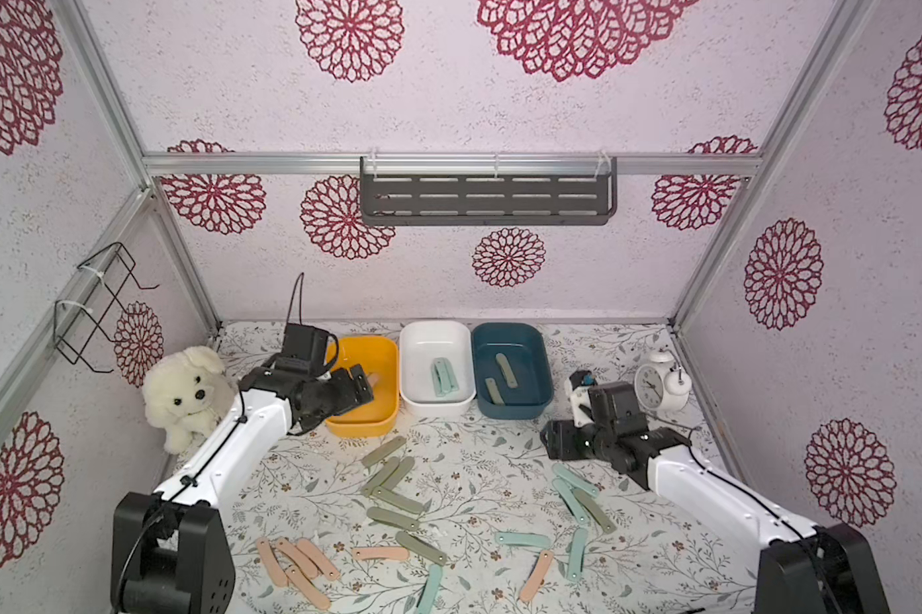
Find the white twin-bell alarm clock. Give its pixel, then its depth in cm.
(660, 385), 98.5 cm
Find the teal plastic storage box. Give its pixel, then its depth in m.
(527, 349), 1.156 m
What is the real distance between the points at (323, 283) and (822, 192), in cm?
98.8
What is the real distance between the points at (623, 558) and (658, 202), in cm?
72.2
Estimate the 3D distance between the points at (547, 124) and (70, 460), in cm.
99.9
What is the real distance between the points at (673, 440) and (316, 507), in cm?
62.6
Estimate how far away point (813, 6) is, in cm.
77.1
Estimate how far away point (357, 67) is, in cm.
83.2
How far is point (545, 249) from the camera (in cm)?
112.9
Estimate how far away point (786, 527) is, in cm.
46.9
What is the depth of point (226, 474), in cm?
49.1
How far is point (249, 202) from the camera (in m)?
1.022
